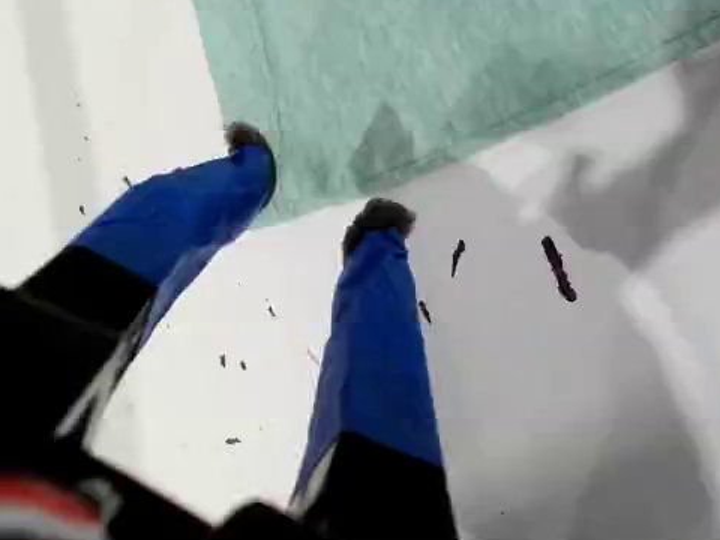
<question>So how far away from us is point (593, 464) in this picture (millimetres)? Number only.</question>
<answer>173</answer>
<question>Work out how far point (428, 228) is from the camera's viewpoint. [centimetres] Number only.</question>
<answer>18.9</answer>
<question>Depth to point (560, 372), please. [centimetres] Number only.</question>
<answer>17.5</answer>
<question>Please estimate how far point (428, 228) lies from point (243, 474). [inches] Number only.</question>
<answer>4.3</answer>
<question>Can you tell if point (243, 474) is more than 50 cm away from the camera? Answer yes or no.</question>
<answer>No.</answer>
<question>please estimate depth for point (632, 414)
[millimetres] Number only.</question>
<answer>166</answer>
